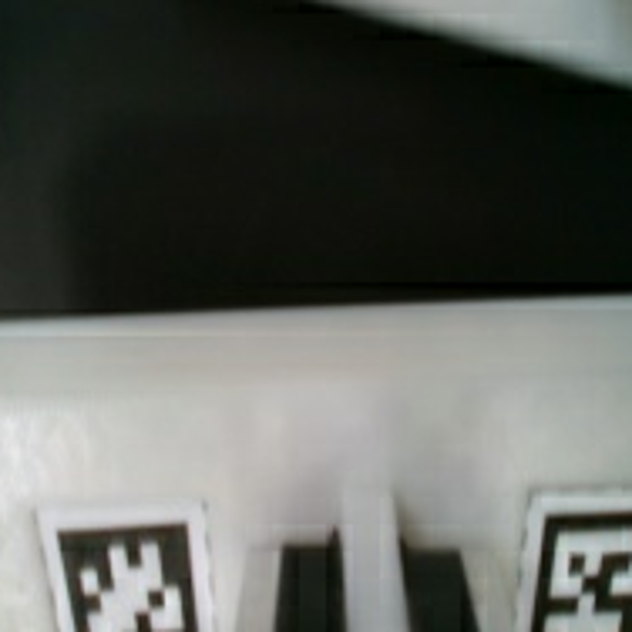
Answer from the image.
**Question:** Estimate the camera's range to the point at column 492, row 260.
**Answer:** Somewhere near 0.093 m.

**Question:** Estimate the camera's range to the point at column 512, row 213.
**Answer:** Somewhere near 0.091 m.

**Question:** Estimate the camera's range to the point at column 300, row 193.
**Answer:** Somewhere near 0.092 m.

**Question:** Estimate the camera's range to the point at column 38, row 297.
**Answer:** Somewhere near 0.100 m.

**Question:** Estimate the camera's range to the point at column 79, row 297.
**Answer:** Somewhere near 0.099 m.

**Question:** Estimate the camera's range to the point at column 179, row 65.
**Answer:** Somewhere near 0.087 m.

